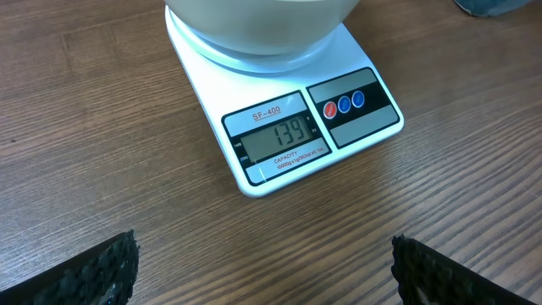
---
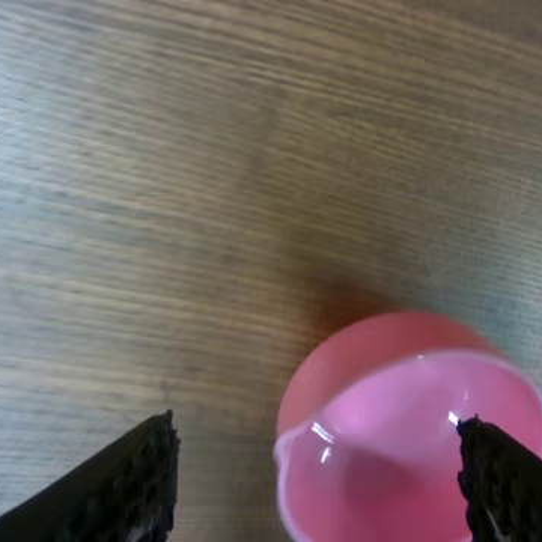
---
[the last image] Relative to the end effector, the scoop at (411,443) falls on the right.
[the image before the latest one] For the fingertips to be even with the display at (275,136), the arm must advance 114 mm.
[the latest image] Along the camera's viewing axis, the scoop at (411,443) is 154 mm out.
